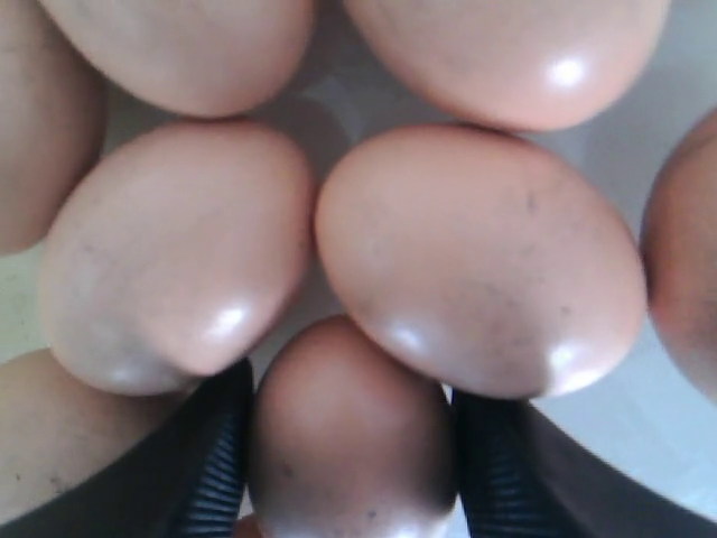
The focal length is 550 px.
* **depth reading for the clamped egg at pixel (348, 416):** 94 millimeters
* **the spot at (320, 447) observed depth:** 92 millimeters
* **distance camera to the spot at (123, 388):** 92 millimeters
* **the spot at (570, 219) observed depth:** 80 millimeters
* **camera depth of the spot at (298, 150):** 99 millimeters
